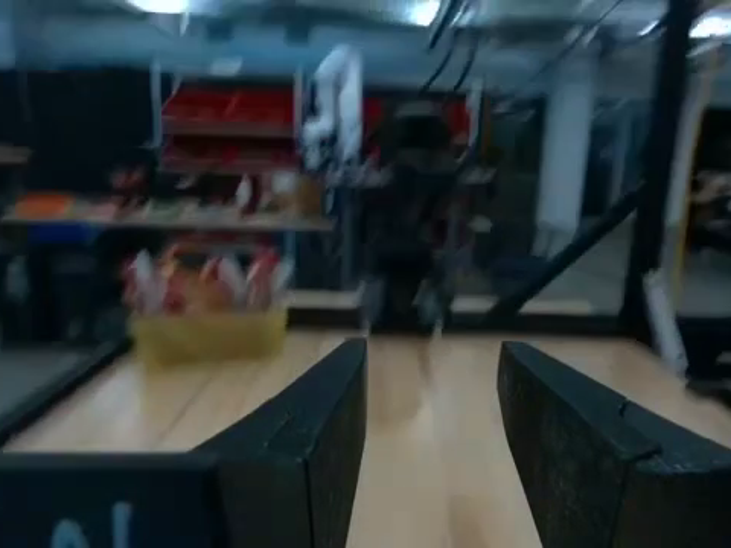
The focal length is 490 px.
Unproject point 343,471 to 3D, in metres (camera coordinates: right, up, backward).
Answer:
(-0.003, -0.031, -0.077)

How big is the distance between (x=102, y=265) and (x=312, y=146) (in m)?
1.335

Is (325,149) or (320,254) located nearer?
(325,149)

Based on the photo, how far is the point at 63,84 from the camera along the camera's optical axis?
401.6 centimetres

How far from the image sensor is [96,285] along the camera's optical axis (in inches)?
101.24

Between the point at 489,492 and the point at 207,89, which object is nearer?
the point at 489,492

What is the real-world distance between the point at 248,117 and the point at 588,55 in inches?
130.59

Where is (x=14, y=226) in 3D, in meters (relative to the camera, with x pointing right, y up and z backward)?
(-2.056, 0.281, -3.010)

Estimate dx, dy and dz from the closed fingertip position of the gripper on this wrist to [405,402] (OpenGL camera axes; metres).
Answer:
(0.028, -0.121, -0.430)

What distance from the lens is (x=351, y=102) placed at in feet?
8.861

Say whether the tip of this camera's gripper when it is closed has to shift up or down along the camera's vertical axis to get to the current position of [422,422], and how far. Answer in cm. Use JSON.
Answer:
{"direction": "down", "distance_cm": 13.1}

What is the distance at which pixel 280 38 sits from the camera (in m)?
4.723

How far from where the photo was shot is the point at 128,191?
3.131 meters

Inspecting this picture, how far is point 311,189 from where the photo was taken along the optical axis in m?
3.172

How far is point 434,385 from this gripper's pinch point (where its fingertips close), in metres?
0.486

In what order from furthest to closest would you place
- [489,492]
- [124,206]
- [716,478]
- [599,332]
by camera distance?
1. [124,206]
2. [599,332]
3. [489,492]
4. [716,478]

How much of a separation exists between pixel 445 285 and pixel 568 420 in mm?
683

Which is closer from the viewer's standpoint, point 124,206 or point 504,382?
point 504,382

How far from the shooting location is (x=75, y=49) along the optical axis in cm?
407.8

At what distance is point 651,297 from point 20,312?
3172 millimetres

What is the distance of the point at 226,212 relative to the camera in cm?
316.2

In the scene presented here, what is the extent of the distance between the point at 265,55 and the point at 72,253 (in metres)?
2.778

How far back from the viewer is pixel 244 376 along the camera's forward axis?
0.591 m

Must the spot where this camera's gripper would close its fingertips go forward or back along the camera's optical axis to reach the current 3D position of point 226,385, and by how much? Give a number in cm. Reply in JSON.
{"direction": "forward", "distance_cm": 46.0}

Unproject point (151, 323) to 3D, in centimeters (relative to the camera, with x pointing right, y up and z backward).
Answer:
(-26.6, -6.2, -63.1)

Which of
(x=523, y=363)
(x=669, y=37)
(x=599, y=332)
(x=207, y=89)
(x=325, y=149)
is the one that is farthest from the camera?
(x=207, y=89)

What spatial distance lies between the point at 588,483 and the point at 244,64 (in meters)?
5.106
